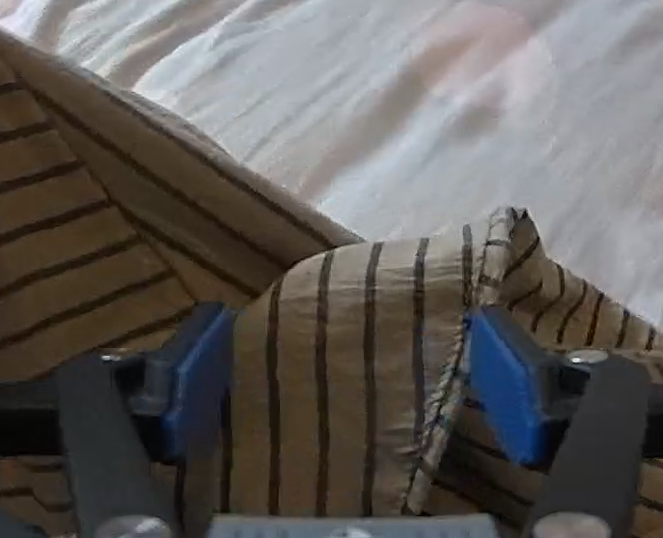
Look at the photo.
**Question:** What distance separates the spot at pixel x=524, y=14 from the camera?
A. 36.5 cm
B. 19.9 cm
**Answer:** A

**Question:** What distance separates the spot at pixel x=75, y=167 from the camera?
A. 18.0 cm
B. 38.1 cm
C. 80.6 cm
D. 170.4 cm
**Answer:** A

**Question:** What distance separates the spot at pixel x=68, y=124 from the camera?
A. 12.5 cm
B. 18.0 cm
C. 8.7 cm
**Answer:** B

